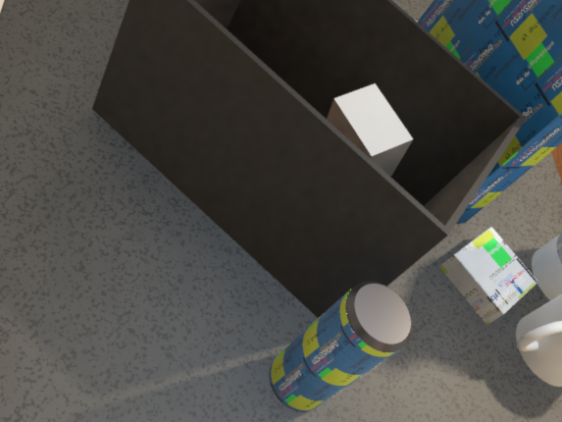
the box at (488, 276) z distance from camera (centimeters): 69.3
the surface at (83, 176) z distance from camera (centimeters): 57.8
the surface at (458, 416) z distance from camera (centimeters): 61.2
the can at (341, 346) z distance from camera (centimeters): 46.2
